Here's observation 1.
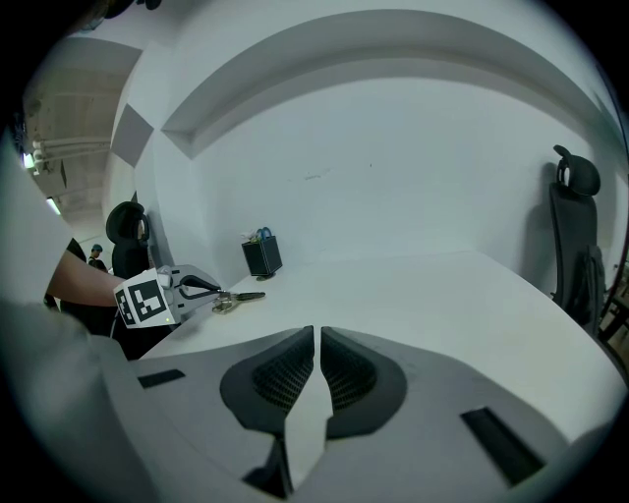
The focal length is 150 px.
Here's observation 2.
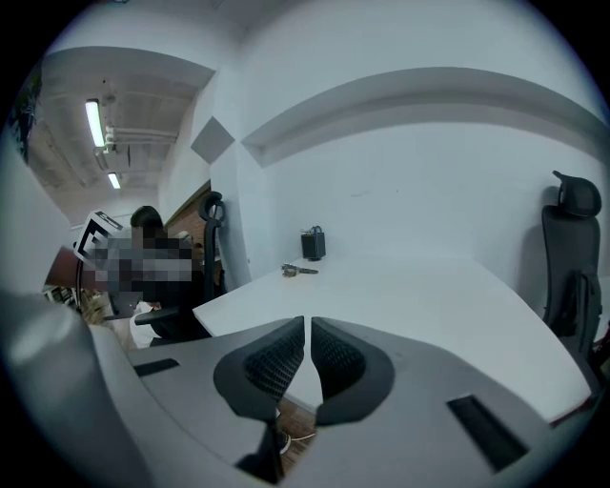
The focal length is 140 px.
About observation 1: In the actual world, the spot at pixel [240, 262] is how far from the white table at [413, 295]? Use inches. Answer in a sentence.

The 3D distance between the spot at pixel [240, 262] and the white table at [413, 295] comes to 25.8 inches.

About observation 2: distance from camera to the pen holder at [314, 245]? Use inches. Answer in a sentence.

The photo places the pen holder at [314, 245] at a depth of 28.1 inches.

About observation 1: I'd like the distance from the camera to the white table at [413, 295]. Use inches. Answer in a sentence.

Looking through the camera, the white table at [413, 295] is about 10.5 inches away.

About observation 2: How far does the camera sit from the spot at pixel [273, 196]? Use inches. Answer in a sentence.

Along the camera's viewing axis, the spot at pixel [273, 196] is 36.6 inches out.

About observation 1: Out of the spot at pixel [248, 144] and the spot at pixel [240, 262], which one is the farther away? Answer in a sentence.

Of the spot at pixel [248, 144] and the spot at pixel [240, 262], the one sitting further away is the spot at pixel [240, 262].

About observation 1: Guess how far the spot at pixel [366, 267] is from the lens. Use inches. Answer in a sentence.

From the lens, the spot at pixel [366, 267] is about 16.8 inches away.

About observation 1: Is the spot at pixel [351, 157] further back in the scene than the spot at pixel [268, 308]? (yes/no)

yes

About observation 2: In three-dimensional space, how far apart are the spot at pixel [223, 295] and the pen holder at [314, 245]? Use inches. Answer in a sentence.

Measured point to point, the spot at pixel [223, 295] and the pen holder at [314, 245] are 18.0 inches apart.

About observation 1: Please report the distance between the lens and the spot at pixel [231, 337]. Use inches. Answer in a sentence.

The camera sees the spot at pixel [231, 337] at a depth of 9.5 inches.

